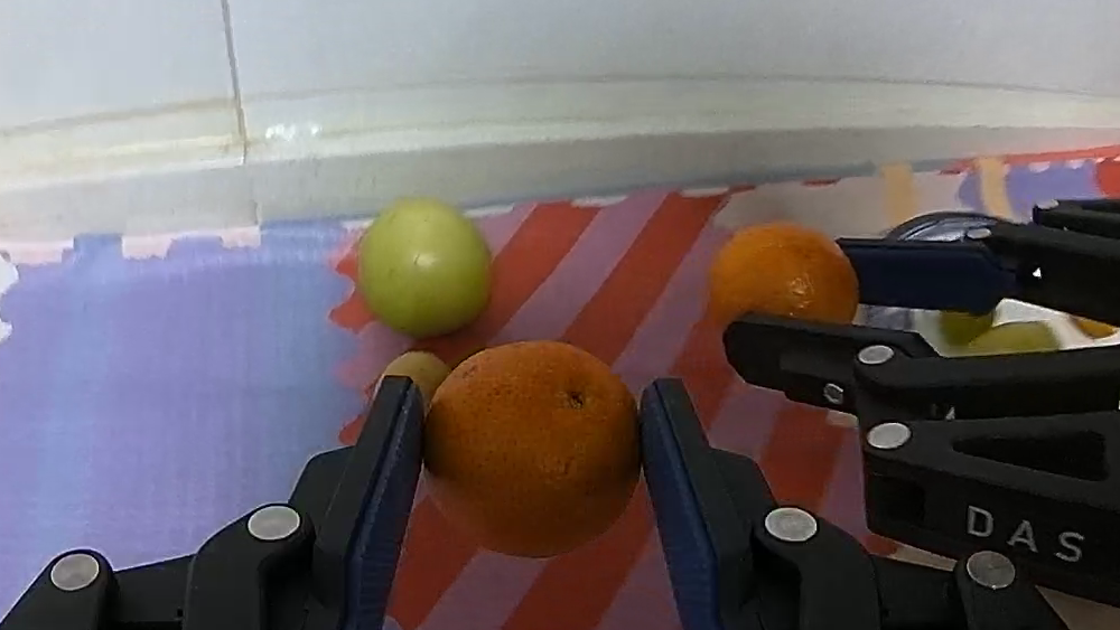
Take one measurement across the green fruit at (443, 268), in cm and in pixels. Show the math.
Physical size ≈ 4.5 cm
Edges: (358, 268), (490, 268)
Size in the image = 490 - 358 = 132 px
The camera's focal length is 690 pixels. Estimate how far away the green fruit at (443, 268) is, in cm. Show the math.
Distance = focal length * physical size / size in the image = 690 * 4.5 / 132 = 23.5 cm
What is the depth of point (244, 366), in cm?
22.5
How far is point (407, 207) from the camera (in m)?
0.23
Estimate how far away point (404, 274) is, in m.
0.23
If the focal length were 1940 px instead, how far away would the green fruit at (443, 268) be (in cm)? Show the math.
Distance = focal length * physical size / size in the image = 1940 * 4.5 / 132 = 66.1 cm
